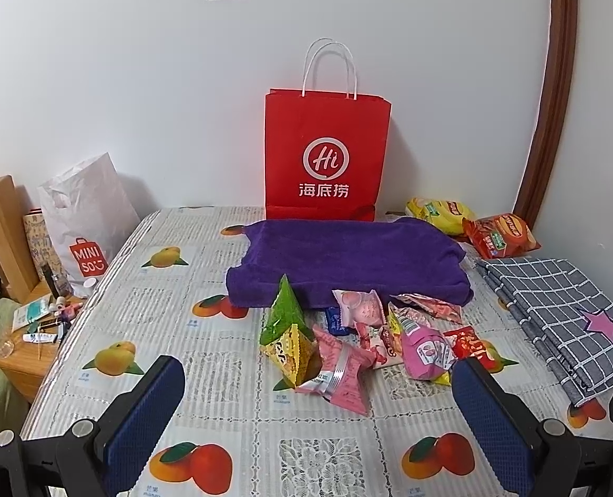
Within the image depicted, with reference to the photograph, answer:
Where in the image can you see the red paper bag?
(327, 154)

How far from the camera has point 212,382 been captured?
0.335m

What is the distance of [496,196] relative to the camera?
2.564ft

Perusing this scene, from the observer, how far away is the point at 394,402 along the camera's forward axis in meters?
0.320

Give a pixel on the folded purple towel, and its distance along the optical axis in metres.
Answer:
(350, 258), 0.567 metres

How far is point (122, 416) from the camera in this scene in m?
0.067

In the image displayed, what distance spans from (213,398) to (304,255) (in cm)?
31.0

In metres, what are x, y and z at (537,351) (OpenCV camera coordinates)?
(0.348, 0.151, 0.378)

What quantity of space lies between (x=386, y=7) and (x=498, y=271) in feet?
1.880

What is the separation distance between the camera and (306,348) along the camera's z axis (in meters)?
0.334

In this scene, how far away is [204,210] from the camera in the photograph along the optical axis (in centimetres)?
72.7

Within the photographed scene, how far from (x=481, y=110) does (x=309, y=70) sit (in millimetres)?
419

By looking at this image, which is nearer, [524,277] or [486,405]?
[486,405]

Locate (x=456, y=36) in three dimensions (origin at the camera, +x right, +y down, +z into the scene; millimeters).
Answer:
(327, -483, 551)

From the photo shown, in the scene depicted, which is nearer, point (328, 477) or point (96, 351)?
point (328, 477)

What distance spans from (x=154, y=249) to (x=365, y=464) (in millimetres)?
516

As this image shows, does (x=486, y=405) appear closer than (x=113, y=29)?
Yes

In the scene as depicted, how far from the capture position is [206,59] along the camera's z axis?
0.568 metres

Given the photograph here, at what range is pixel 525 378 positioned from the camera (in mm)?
334

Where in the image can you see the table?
[230, 426]

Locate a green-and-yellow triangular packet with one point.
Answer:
(285, 328)
